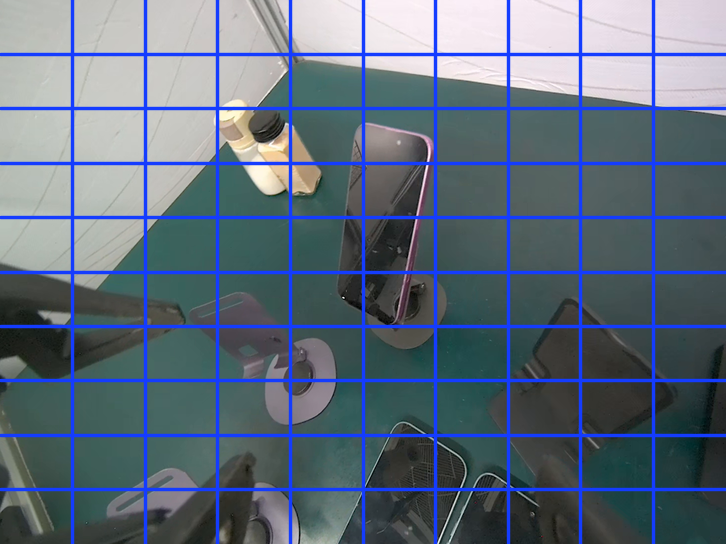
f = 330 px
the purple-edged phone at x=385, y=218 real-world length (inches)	5.7
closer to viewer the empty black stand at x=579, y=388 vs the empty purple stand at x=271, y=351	empty black stand
